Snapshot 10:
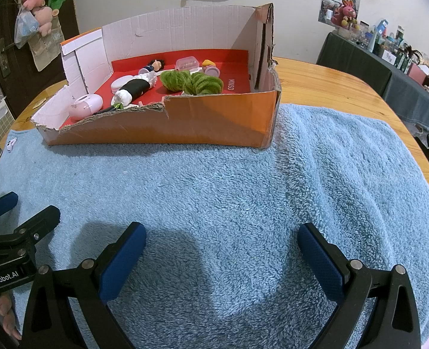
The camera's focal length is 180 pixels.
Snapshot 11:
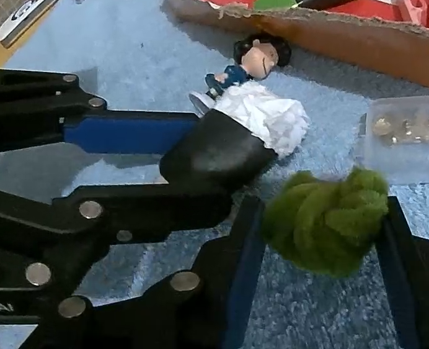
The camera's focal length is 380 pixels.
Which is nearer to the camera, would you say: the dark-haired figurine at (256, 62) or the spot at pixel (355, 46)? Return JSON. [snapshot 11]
{"estimate": "spot at pixel (355, 46)"}
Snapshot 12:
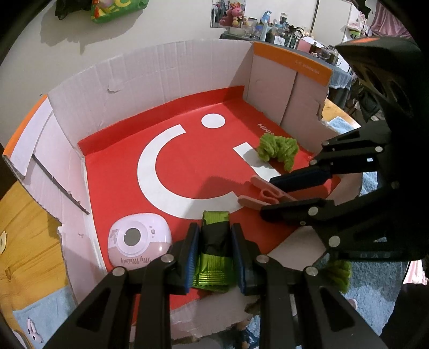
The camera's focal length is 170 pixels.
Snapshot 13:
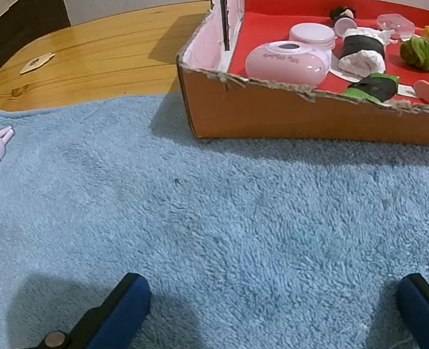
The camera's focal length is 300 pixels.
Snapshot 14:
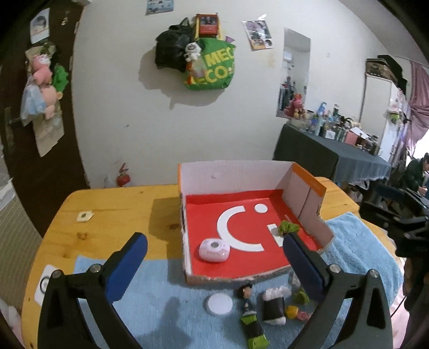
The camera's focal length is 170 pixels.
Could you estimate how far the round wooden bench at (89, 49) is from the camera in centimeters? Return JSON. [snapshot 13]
{"estimate_cm": 31.2}
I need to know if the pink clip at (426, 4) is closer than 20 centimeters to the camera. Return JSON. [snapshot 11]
{"estimate": true}
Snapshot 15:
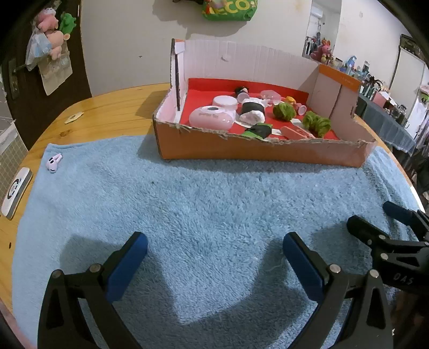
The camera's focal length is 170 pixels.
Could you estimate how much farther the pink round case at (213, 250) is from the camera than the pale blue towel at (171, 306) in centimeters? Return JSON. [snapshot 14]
{"estimate_cm": 6.2}
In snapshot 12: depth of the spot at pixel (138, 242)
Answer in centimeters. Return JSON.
{"estimate_cm": 9.6}
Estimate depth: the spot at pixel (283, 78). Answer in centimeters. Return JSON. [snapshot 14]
{"estimate_cm": 107.4}
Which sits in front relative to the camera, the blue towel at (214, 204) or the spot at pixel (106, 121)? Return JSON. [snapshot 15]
{"estimate": "blue towel at (214, 204)"}
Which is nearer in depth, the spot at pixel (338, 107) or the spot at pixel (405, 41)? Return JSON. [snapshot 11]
{"estimate": "spot at pixel (405, 41)"}
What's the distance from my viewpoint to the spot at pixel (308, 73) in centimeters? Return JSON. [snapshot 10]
{"estimate_cm": 28.2}
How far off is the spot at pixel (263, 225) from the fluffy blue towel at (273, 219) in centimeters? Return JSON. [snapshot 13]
{"estimate_cm": 0.6}
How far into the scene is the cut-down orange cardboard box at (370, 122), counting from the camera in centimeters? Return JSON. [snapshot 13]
{"estimate_cm": 12.0}
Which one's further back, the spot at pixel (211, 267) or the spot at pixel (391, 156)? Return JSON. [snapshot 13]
{"estimate": "spot at pixel (391, 156)"}
